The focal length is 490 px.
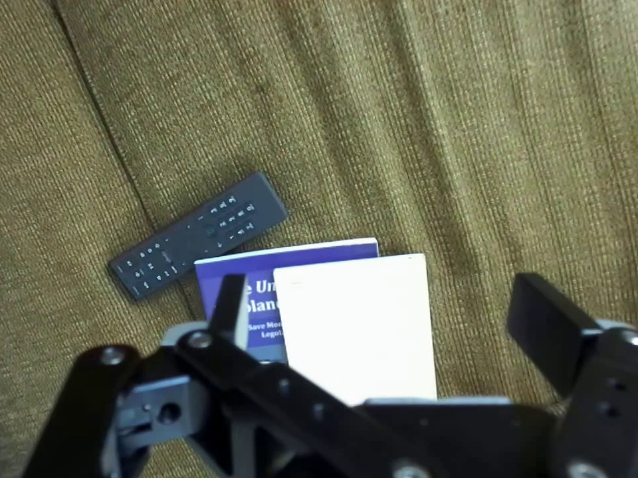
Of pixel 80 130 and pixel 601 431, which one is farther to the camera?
pixel 80 130

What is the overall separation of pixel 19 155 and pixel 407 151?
0.337 meters

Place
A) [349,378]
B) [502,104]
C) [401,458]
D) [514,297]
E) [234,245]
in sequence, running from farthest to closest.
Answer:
[349,378]
[234,245]
[502,104]
[514,297]
[401,458]

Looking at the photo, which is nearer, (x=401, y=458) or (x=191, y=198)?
(x=401, y=458)

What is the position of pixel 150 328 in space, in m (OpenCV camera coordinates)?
(-0.163, 0.087, 0.460)

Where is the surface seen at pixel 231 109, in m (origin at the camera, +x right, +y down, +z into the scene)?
(-0.071, -0.104, 0.388)

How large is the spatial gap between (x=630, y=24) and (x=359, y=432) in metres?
0.394

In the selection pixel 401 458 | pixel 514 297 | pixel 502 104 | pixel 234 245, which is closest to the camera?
pixel 401 458

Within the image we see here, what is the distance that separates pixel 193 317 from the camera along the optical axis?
1.509 feet

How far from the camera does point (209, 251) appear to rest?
1.359 ft

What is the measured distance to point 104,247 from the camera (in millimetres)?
441

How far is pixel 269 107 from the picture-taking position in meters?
0.385

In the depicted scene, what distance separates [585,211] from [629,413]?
34.6 cm

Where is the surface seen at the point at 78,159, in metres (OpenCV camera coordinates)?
(-0.213, -0.071, 0.417)

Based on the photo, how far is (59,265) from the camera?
1.442ft

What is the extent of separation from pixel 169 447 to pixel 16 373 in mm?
170

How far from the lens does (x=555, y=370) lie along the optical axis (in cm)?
13.8

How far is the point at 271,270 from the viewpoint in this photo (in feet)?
1.362

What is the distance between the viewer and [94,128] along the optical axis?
0.412 metres

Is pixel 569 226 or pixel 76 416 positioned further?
pixel 569 226

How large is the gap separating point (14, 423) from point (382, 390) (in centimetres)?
37.7

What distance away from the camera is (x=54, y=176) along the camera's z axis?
42.1 centimetres

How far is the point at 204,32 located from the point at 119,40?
2.84 inches
